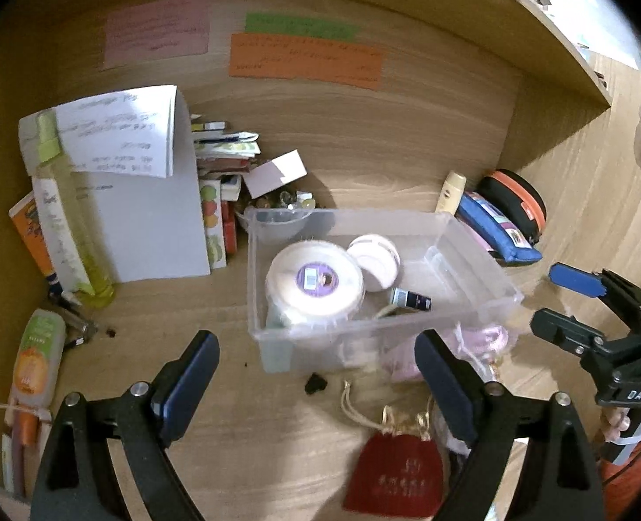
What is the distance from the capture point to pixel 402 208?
18.67 inches

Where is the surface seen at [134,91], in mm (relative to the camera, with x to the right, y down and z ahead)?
(-130, -119, 128)

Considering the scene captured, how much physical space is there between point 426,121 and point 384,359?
1.207ft

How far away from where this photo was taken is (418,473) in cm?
13.3

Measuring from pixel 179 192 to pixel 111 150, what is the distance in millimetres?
84

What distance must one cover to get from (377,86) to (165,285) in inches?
15.14

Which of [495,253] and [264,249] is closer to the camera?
[264,249]

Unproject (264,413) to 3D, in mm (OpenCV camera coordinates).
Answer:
(-44, 121, 186)

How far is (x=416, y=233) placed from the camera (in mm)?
341

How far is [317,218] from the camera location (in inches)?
11.93

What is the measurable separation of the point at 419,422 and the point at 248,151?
294 millimetres

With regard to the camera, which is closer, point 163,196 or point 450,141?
point 163,196

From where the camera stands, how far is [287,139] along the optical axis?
0.35 metres

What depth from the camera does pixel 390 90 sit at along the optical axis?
33.1 cm

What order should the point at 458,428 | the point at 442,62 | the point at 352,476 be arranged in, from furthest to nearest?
the point at 442,62 > the point at 352,476 > the point at 458,428

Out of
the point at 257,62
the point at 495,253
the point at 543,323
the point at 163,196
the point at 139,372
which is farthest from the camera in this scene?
the point at 495,253

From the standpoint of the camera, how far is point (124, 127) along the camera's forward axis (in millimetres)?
142

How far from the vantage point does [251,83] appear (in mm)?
282

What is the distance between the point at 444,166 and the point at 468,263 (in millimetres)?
233

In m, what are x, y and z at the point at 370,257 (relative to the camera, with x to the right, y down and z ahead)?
(0.051, -0.003, 0.271)

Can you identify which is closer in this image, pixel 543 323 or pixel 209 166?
pixel 543 323

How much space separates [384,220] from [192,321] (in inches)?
9.59

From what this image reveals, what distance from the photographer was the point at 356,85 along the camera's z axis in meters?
0.32
